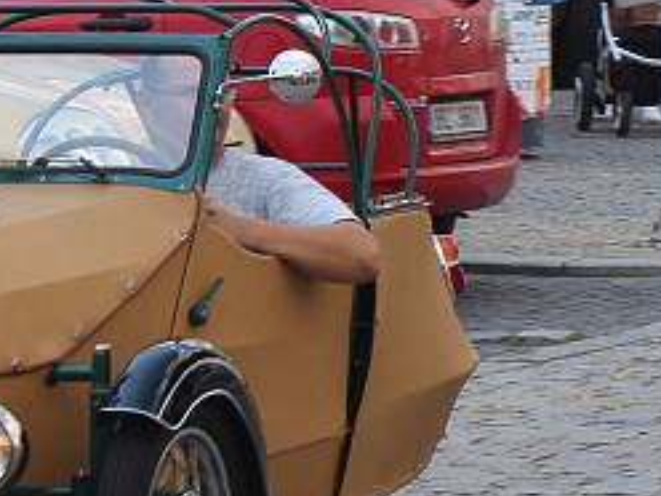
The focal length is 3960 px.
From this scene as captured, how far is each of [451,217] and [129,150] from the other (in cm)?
681

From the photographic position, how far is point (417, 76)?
1445cm

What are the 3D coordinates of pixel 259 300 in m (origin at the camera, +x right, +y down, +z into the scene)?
(-0.14, 0.11, 8.13)

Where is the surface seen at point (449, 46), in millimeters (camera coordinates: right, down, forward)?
(438, -743, 14590)

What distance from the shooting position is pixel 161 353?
24.8 feet

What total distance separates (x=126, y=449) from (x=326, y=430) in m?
1.14

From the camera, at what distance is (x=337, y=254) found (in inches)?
324

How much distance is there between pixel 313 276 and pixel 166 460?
2.82ft

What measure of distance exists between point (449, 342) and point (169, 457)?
64.7 inches

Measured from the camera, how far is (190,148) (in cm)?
818

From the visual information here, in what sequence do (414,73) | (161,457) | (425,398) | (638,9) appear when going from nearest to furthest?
(161,457) → (425,398) → (414,73) → (638,9)

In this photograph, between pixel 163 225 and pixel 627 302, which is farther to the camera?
pixel 627 302

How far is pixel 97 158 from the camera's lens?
826cm

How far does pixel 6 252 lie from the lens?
7758mm

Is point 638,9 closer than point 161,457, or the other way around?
point 161,457

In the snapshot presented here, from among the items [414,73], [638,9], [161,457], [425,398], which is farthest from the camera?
[638,9]

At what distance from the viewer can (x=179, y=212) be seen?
26.3 feet

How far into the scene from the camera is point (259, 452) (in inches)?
311

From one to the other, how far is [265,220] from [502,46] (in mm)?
6864

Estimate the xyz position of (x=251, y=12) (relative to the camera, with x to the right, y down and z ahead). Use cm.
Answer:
(-18, -54, 914)

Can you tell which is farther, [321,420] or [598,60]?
[598,60]

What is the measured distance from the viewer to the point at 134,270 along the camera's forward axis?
7.77 m

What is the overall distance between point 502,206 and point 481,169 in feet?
10.4
